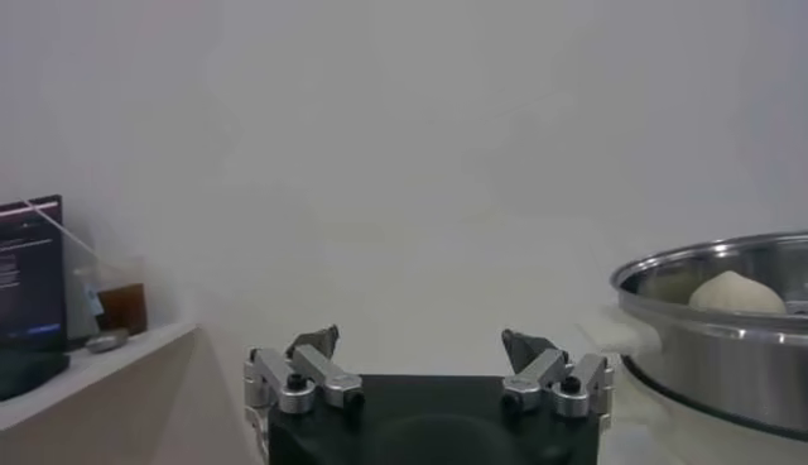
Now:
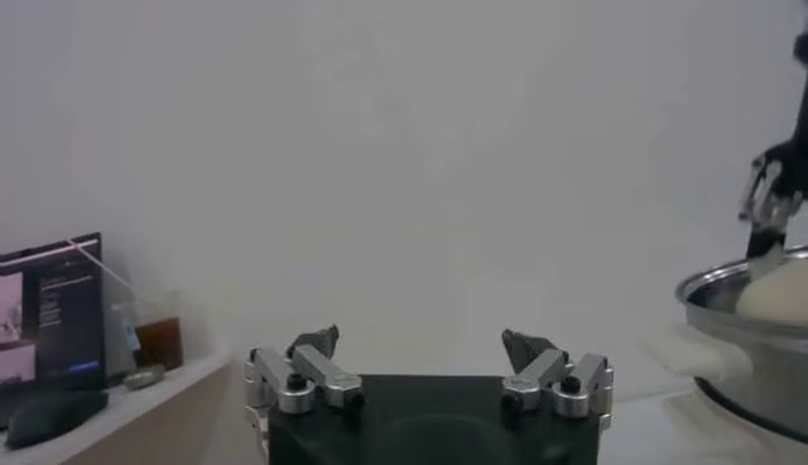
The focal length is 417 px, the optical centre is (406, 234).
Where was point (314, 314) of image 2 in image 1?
[280, 284]
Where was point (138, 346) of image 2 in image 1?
[101, 311]
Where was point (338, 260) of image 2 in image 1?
[306, 234]
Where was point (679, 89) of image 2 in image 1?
[639, 84]
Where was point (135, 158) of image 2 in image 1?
[99, 120]
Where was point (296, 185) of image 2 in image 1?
[265, 157]
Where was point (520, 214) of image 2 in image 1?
[483, 196]
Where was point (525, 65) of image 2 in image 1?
[496, 50]
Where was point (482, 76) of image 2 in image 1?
[454, 59]
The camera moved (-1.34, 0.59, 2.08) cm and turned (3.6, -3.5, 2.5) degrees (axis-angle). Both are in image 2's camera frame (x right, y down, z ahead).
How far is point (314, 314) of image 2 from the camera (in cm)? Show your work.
In image 1: (280, 284)
Lens distortion: small
Corrected for the turn = (280, 284) rotated by (-3.6, 3.5, -2.5) degrees = (309, 315)
Disparity in x = 309 - 314 = -5 px, too small to triangulate
Depth by eye ≈ 69.4 cm
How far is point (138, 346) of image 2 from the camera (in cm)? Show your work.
In image 1: (101, 311)
Lens distortion: small
Corrected for the turn = (101, 311) rotated by (-3.6, 3.5, -2.5) degrees = (139, 347)
Disparity in x = 139 - 138 = 1 px, too small to triangulate
Depth by eye ≈ 65.1 cm
